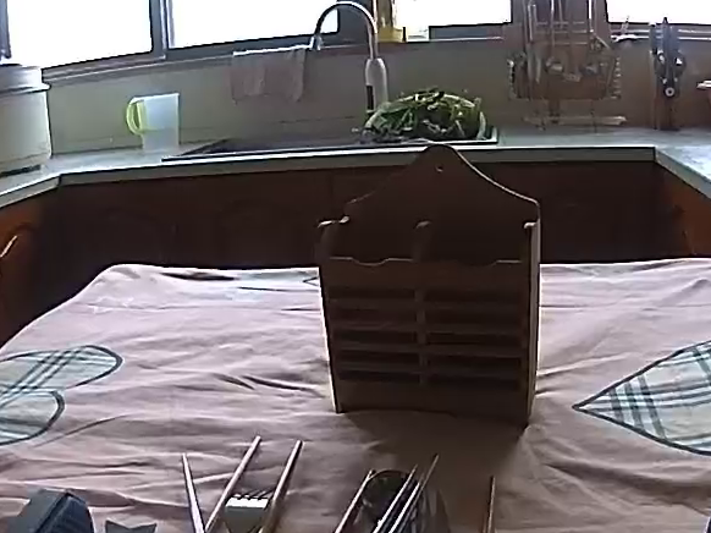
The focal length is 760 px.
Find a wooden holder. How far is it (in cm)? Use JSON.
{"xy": [431, 317], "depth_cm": 50.9}
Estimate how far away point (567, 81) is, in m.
1.894
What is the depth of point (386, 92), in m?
2.109
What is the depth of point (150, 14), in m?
2.350
